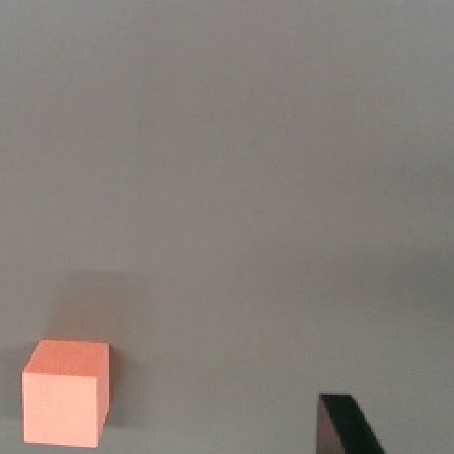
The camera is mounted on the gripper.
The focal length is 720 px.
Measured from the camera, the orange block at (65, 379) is 567 millimeters away.
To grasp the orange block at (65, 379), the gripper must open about 68 millimeters.
